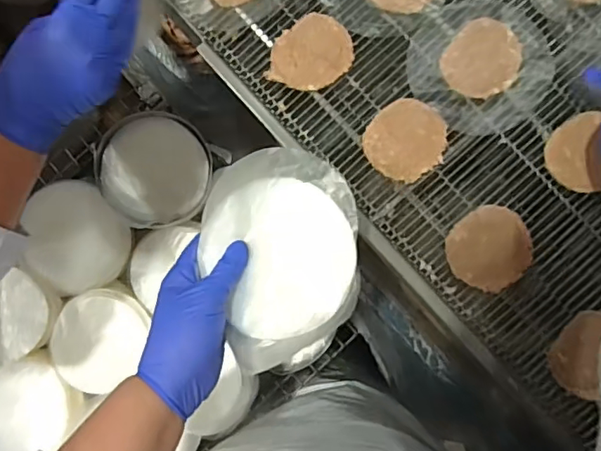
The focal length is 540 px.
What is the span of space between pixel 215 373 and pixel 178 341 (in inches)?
1.60

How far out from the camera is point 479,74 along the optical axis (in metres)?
0.507

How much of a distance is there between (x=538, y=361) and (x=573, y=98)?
0.232 metres

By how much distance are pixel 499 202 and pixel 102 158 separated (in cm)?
44.9

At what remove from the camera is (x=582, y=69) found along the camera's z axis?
521mm

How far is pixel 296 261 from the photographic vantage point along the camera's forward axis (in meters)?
0.435

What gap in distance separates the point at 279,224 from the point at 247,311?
0.241ft

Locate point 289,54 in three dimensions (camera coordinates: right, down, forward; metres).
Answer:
(-0.011, -0.157, 0.492)

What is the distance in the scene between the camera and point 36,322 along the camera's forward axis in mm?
673

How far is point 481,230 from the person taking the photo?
50.5 cm

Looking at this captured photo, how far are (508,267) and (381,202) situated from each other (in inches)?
4.70

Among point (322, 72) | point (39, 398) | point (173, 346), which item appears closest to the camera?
point (173, 346)

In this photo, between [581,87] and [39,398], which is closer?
[581,87]

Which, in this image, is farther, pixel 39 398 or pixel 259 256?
pixel 39 398

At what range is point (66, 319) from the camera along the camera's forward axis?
2.230 feet

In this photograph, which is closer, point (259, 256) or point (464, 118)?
point (259, 256)

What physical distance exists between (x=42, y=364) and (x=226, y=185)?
0.425 meters

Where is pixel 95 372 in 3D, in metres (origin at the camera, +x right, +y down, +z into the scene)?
(-0.267, 0.192, 0.686)

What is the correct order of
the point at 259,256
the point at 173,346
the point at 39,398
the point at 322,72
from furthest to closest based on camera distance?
the point at 39,398 > the point at 322,72 > the point at 259,256 > the point at 173,346

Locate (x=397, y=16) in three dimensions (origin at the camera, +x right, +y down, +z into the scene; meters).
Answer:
(0.086, -0.191, 0.505)

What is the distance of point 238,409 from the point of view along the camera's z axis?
714mm

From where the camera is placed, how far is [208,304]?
1.349 feet

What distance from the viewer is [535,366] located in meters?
0.517
